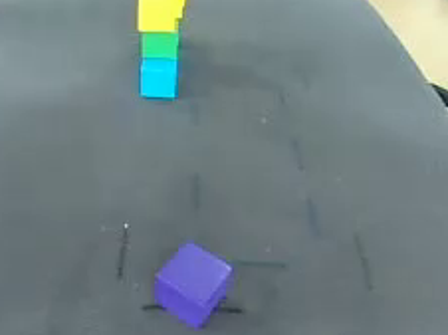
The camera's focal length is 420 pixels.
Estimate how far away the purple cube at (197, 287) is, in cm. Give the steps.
Physical size ≈ 3.4 cm
Endpoints: (167, 264), (219, 303)
Apparent size = √((219 − 167)² + (303 − 264)²) = 65 px
Depth = focal length × physical size / apparent size = 420 × 3.4 / 65 = 22.0 cm
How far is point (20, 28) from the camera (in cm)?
44.9
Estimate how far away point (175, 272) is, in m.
0.216
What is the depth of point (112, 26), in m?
0.447
